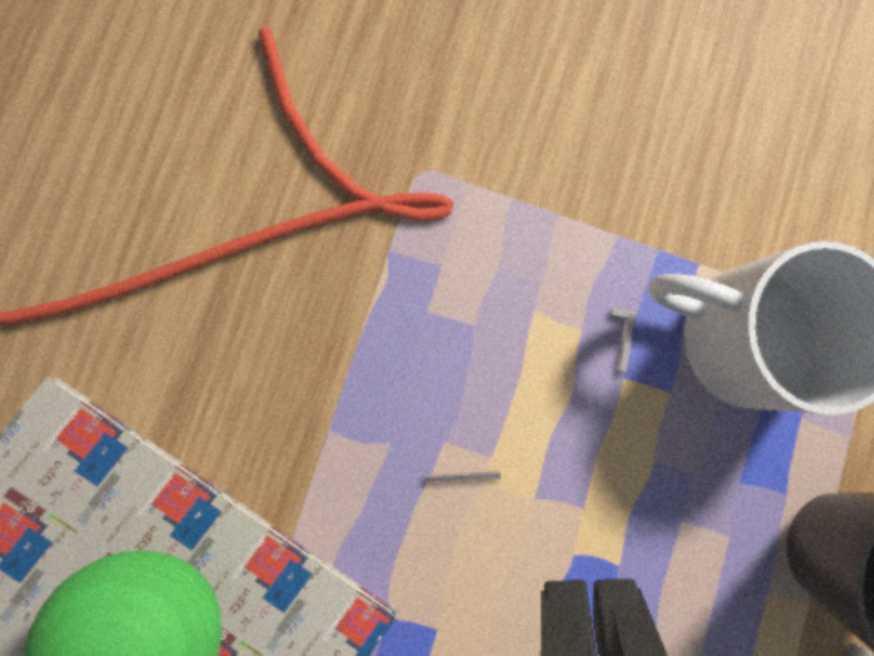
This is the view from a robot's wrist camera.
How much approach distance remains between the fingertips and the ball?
Estimated 128 mm.
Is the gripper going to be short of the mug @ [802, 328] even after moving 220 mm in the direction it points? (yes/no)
yes
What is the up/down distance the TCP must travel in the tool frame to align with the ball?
Jog 113 mm down.
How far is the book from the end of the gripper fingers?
About 295 mm straight-line.
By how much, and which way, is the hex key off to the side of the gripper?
That's 49 mm to the right.
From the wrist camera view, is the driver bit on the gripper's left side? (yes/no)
yes
